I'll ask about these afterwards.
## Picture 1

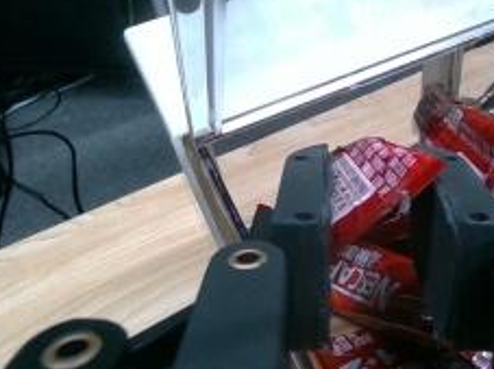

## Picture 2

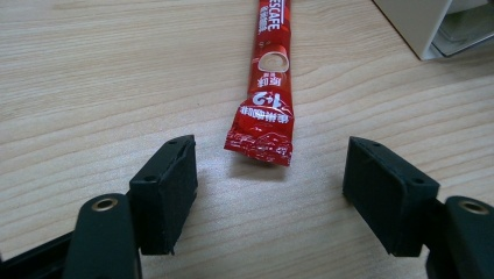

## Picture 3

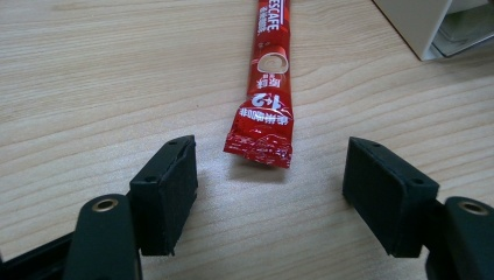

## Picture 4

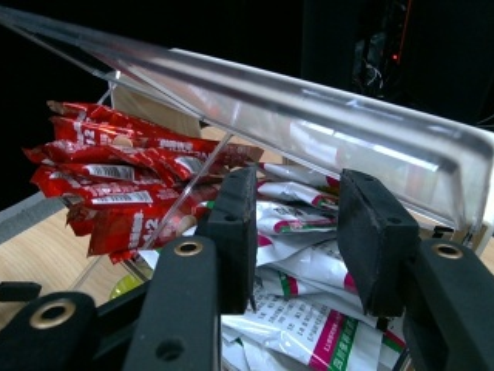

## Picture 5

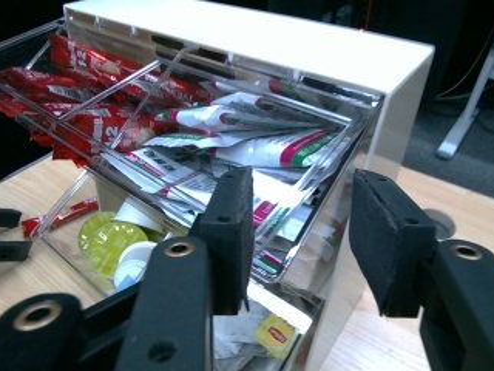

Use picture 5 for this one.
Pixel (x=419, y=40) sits 1.488 metres from the camera.
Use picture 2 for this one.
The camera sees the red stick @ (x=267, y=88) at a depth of 0.115 metres.
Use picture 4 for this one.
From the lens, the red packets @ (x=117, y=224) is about 0.176 metres away.
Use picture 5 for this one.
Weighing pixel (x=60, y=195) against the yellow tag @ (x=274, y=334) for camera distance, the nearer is the yellow tag @ (x=274, y=334).
